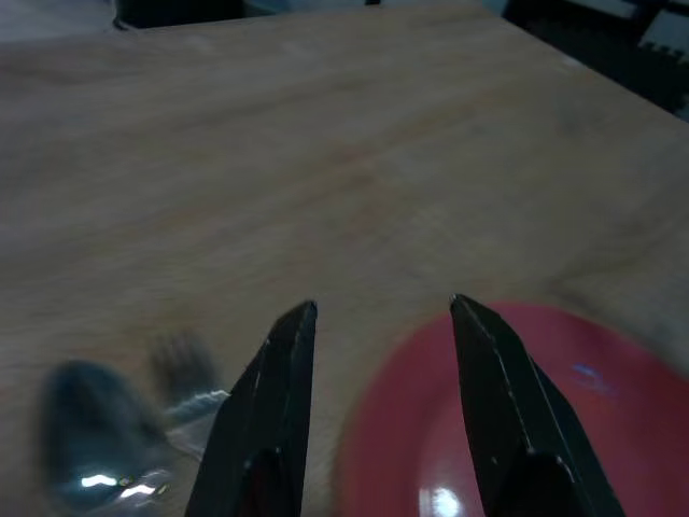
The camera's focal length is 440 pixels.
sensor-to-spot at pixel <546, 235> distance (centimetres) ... 31.7
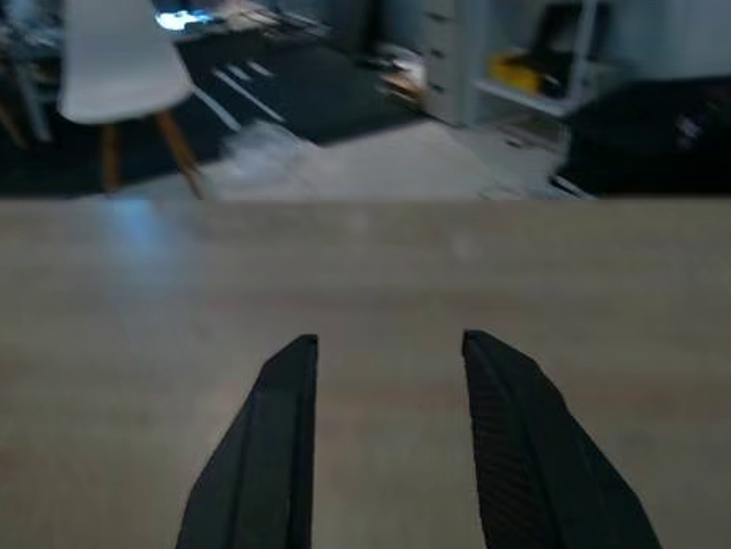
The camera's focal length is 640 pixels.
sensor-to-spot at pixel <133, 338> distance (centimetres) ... 39.0
